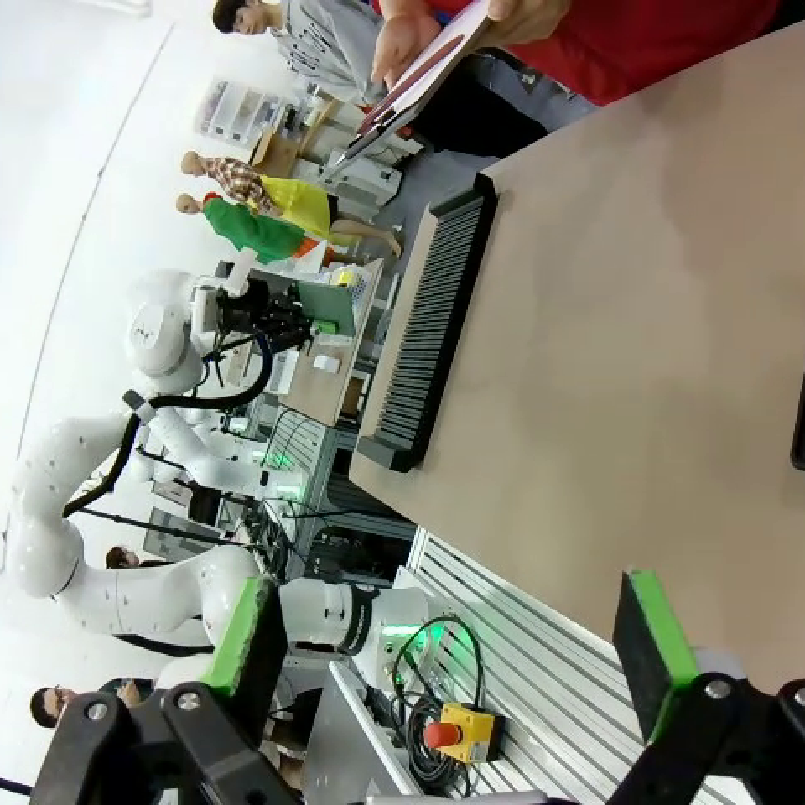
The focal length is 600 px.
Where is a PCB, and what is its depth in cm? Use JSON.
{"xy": [332, 306], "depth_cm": 98.5}
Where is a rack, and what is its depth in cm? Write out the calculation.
Location: (428, 319)
Edges: (386, 466), (477, 176)
Span in the image = sqrt((477 - 386)^2 + (466 - 176)^2) = 304 px
Real span ≈ 47.6 cm
Distance = focal length * real span / span in the image = 600 * 47.6 / 304 = 93.9 cm
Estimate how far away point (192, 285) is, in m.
0.895
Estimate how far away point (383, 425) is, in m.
1.020
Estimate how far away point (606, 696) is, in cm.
64.4
